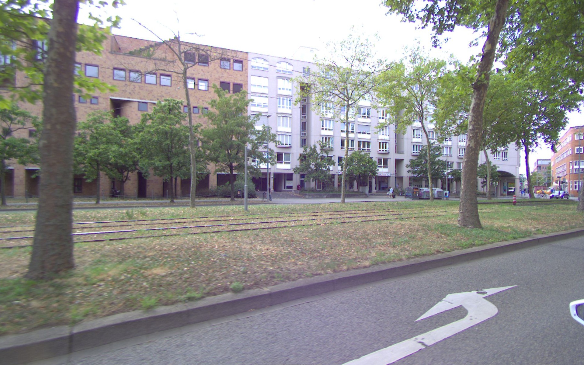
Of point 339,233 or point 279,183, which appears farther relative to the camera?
point 279,183

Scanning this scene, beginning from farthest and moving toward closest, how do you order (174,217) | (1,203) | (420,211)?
(1,203), (420,211), (174,217)

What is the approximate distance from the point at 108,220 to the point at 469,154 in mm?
12798

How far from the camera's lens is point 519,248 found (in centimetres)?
695

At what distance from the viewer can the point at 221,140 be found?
28.6m

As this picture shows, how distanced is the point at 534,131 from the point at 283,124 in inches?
1461

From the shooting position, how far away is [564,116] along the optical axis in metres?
39.1

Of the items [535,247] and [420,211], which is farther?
[420,211]

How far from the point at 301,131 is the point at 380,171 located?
15.4 metres

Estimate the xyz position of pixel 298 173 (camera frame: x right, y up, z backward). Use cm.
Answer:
(70, 173, -4892)

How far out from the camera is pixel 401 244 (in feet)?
20.9

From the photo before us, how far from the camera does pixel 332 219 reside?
1162 centimetres

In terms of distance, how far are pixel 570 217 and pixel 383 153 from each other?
135 ft

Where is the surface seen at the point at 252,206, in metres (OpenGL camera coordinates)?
(-2.31, -1.15, -16.48)

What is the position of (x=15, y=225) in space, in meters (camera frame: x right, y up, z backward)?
(-9.09, -1.28, -9.77)

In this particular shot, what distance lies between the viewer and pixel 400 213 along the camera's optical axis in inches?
555

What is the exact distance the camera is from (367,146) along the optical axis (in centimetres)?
5178

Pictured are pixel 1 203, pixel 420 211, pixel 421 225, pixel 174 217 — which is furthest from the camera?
pixel 1 203

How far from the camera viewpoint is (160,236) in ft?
24.9

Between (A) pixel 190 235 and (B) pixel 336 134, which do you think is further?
(B) pixel 336 134

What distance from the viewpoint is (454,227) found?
8.69 metres

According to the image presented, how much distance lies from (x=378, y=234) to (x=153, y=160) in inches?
871

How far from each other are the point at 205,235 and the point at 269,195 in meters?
27.2
